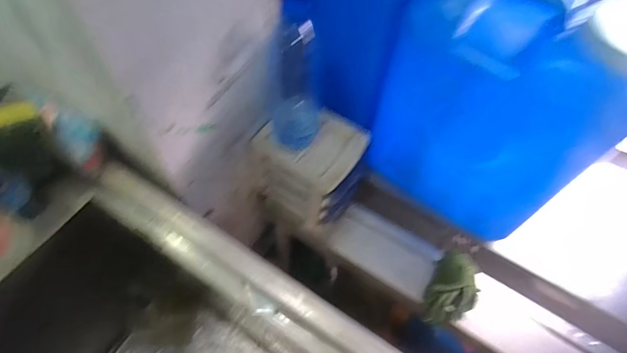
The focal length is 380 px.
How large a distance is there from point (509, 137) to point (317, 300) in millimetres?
360

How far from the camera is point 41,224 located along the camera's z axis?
1.651 ft

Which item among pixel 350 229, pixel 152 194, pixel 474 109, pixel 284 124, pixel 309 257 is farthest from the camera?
pixel 309 257

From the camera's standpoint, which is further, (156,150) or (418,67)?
(418,67)

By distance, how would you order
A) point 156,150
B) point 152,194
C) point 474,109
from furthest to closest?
point 474,109 > point 152,194 > point 156,150

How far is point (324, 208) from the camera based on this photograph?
2.165 feet

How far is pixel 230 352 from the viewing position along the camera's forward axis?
77.6 centimetres

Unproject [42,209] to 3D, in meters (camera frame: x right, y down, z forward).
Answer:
(-0.361, 0.044, 0.501)

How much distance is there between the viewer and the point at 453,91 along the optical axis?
1.785 feet

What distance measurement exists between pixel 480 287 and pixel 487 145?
279 mm

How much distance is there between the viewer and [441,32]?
0.51 m

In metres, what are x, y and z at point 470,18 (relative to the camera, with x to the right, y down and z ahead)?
(0.207, -0.208, 0.497)

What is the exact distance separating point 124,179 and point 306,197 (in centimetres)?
29.9

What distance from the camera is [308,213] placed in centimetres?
71.5

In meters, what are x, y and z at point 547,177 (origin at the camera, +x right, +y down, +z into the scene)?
(0.351, 0.002, 0.564)

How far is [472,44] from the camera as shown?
19.62 inches

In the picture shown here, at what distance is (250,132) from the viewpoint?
2.091 feet

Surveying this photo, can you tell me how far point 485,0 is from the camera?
48.8 centimetres

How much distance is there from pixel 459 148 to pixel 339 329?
0.35m

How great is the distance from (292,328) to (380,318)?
3.245 feet

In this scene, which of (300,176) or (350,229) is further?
(350,229)

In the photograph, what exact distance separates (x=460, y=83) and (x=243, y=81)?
1.011 ft
